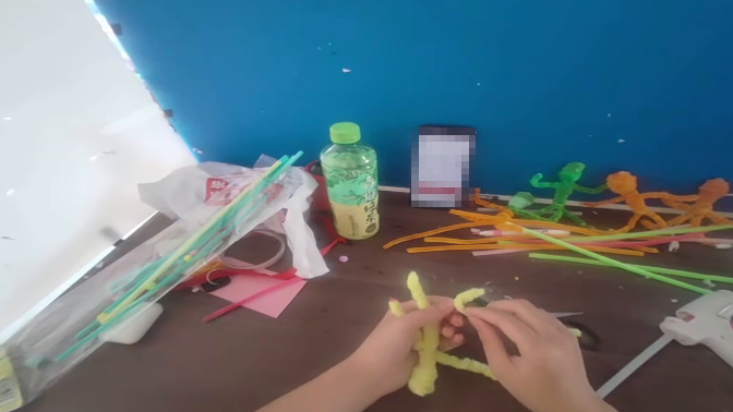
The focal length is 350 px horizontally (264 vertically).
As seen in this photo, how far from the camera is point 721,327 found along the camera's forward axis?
332mm

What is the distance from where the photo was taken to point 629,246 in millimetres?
439

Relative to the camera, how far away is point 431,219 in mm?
516

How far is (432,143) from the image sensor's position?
1.538ft

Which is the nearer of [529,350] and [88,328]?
[529,350]

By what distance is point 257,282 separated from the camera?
0.425 m

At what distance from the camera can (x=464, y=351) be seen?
0.320 m

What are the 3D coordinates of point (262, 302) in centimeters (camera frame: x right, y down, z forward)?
(-11.9, 14.6, 40.4)

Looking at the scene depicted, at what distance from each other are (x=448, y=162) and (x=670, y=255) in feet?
1.047

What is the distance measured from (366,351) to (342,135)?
264mm

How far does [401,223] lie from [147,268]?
1.074 feet

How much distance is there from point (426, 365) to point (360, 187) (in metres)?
0.238

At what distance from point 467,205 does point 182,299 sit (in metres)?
0.409

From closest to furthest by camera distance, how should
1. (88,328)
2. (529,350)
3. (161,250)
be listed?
(529,350) → (88,328) → (161,250)

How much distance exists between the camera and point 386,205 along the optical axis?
52.5 centimetres

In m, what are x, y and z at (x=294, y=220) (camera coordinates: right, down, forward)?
(-0.079, 0.021, 0.389)

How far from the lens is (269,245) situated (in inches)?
18.64

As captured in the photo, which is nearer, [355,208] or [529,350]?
[529,350]

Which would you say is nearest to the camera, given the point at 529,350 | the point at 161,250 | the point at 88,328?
the point at 529,350

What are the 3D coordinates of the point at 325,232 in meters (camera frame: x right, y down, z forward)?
(-0.058, 0.049, 0.493)

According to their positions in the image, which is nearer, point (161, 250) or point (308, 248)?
point (308, 248)

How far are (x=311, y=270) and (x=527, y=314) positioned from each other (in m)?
0.227

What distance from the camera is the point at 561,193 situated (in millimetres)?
480
